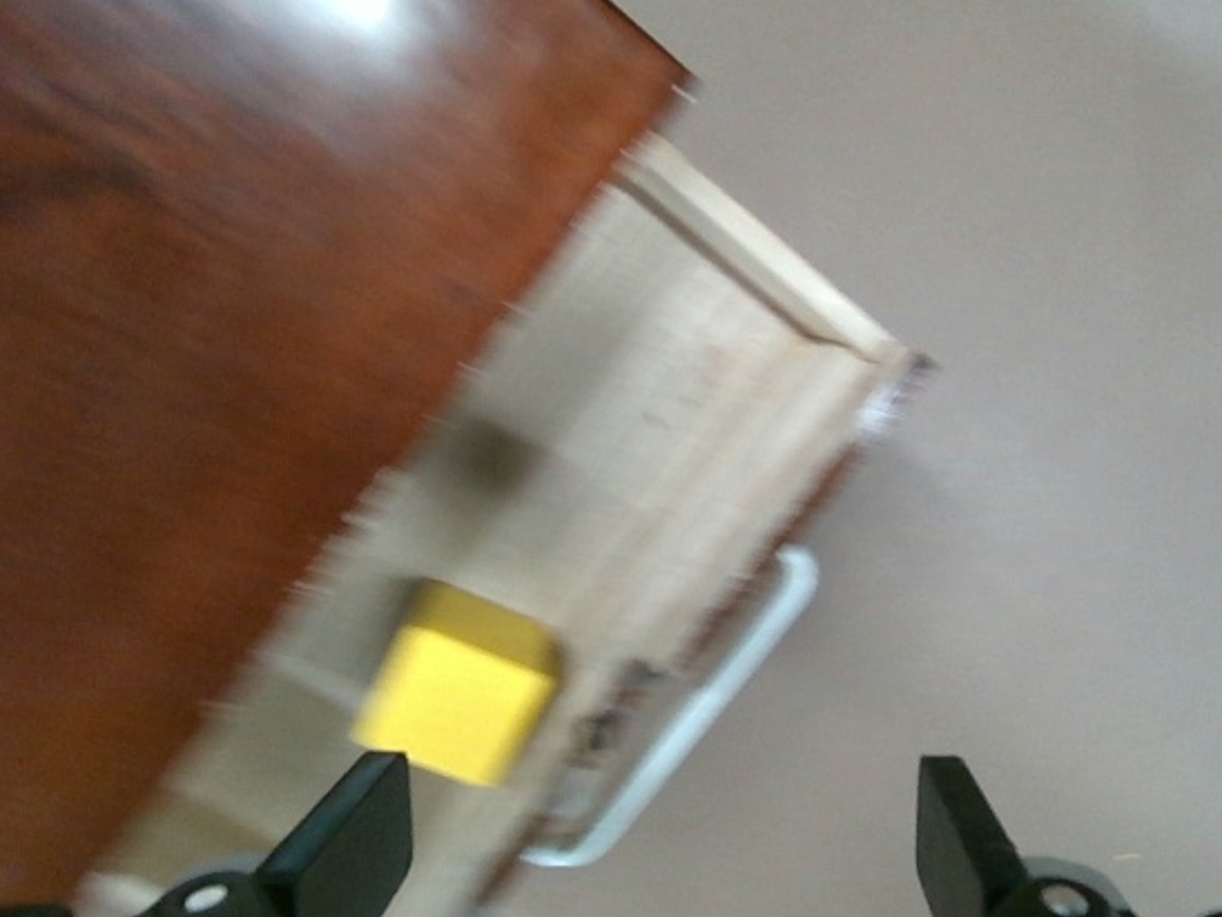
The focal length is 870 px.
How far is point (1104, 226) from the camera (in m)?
0.485
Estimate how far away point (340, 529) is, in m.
0.247
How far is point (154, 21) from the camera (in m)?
0.216
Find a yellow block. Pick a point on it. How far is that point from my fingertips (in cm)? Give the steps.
Where the fingertips would meet: pixel (664, 800), depth ≈ 16.4 cm
Yellow block: pixel (467, 686), depth ≈ 30.2 cm
Ahead = object depth - fingertip depth = 30.2 - 16.4 = 13.8 cm
Right of the fingertips ≈ -7.8 cm
Down from the fingertips ≈ 1.2 cm
Total distance = √(ahead² + right² + down²) = √(13.8² + (-7.8)² + 1.2²) = 15.9 cm
